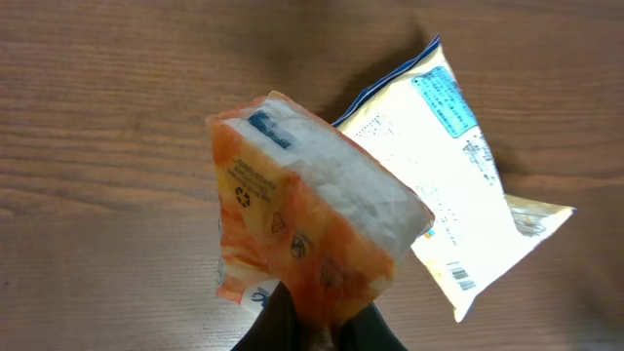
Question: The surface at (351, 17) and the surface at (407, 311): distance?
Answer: 11.3 in

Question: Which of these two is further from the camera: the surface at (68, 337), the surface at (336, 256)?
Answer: The surface at (68, 337)

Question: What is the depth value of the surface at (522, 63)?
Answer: 12.9 in

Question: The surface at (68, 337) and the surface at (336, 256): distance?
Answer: 12.1 in

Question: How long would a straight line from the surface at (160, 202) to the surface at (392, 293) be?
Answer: 9.0 in

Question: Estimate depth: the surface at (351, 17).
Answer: 11.8 in

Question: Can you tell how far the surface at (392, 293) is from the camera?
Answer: 11.9 in

